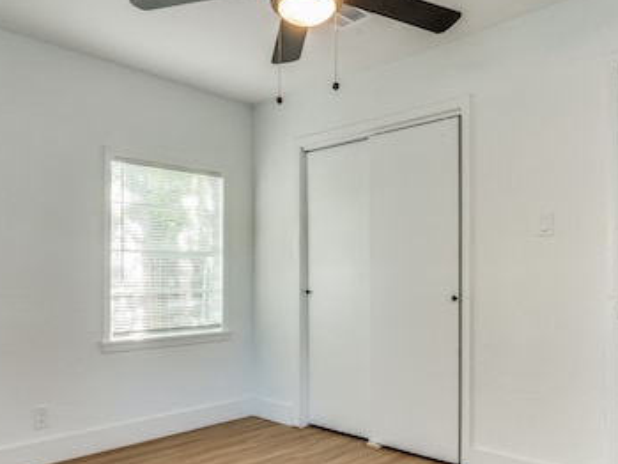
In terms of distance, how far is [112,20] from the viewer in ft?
9.91

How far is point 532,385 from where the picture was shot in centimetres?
289

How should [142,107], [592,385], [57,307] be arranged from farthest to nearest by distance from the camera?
[142,107], [57,307], [592,385]

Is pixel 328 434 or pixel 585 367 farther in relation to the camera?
pixel 328 434

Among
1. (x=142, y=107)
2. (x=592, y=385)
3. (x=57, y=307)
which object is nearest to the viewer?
(x=592, y=385)

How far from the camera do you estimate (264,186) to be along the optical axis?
4.44 meters

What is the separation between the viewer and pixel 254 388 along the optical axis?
4.35 meters

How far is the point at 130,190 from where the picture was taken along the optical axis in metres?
3.68

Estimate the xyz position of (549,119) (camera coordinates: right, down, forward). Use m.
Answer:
(1.29, -0.59, 2.96)

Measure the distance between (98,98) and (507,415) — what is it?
10.7 feet

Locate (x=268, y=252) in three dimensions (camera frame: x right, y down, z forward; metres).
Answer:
(-0.35, 0.18, 4.36)

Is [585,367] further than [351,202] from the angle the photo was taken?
No

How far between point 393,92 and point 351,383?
6.78 ft

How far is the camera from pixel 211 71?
3.80 meters

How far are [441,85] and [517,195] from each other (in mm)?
871

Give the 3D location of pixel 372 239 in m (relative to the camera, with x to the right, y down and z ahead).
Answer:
(0.44, 0.07, 3.69)

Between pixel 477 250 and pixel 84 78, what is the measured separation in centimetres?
273

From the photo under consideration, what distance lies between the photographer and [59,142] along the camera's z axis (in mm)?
3332

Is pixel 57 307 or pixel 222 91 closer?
pixel 57 307

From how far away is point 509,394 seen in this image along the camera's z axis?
117 inches

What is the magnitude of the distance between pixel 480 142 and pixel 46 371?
2.99 metres

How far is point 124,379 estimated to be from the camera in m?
3.50

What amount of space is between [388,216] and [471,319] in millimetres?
902
